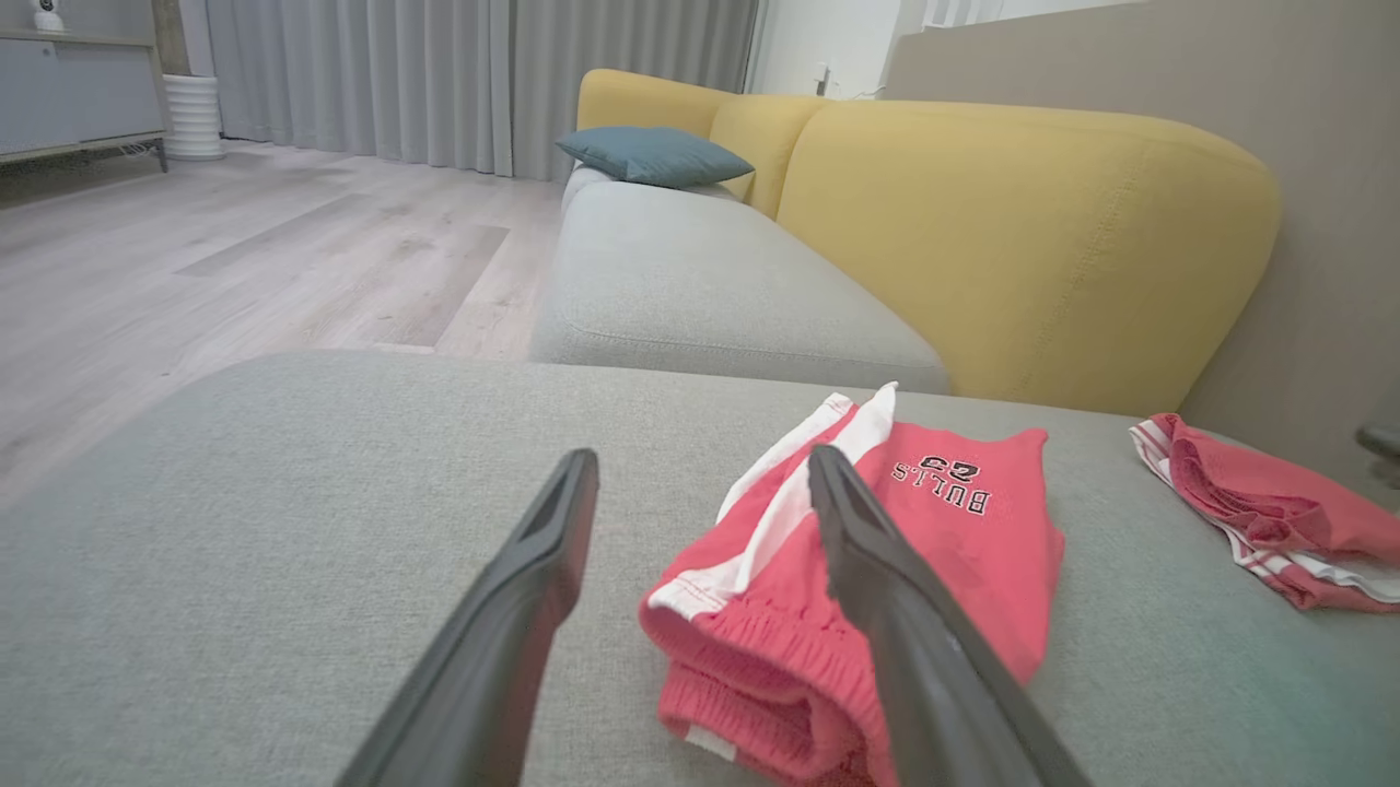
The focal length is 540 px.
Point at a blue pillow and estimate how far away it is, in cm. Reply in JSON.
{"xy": [654, 155], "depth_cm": 158.0}
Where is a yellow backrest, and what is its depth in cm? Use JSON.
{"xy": [1028, 239], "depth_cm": 67.3}
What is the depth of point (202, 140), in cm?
237.1
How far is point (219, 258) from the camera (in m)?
1.441
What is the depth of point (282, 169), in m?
2.495
